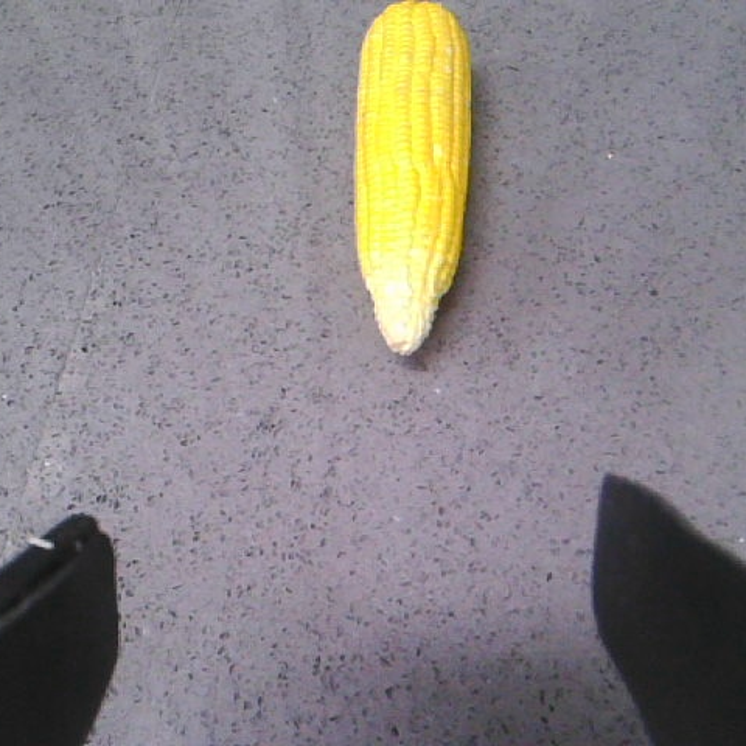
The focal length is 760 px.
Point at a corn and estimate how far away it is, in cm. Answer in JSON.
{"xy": [414, 94], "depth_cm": 32.3}
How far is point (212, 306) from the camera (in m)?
0.322
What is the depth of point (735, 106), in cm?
38.2
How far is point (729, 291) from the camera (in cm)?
32.0
